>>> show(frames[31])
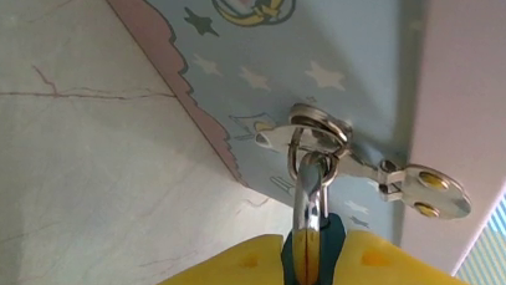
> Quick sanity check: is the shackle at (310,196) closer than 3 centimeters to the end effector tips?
yes
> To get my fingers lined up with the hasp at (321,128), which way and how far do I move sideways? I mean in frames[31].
right 0.2 centimeters
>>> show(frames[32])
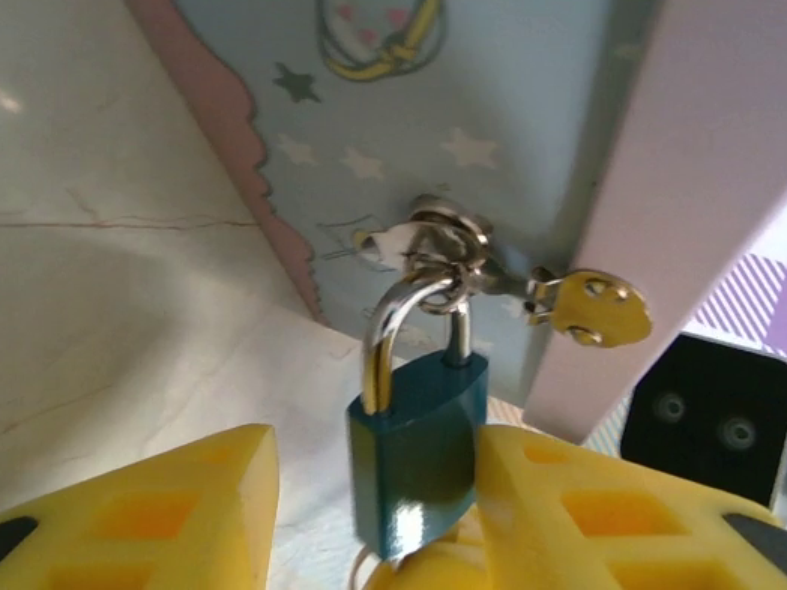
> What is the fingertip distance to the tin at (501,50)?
roughly 6.6 centimeters
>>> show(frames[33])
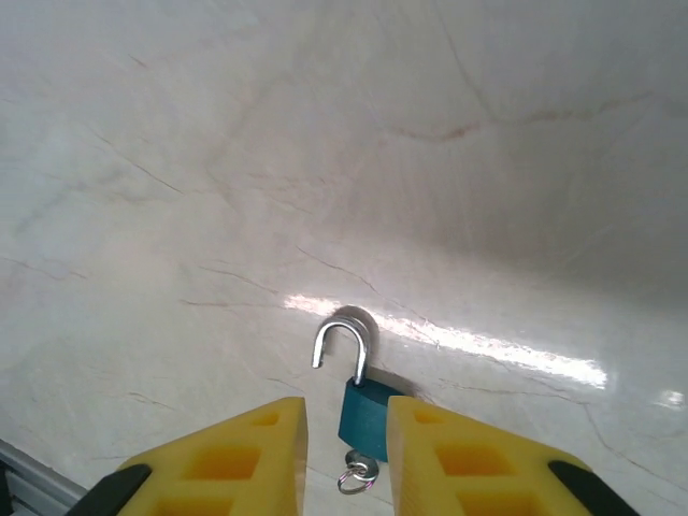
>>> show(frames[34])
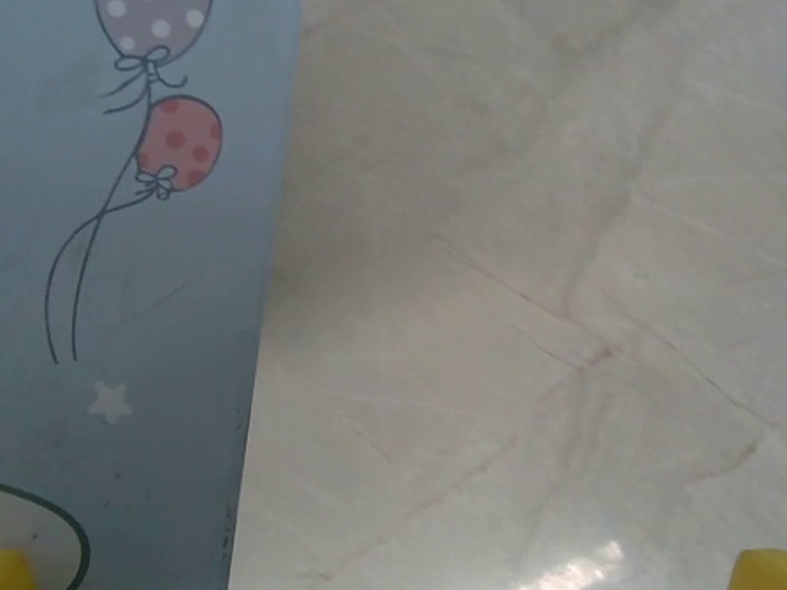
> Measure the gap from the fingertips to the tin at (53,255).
roughly 6.9 centimeters
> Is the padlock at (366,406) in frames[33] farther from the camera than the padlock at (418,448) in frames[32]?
yes
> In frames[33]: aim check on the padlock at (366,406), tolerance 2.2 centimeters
no
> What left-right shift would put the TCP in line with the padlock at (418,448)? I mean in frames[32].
right 0.6 centimeters
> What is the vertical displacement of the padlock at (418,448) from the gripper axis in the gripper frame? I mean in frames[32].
up 0.6 centimeters
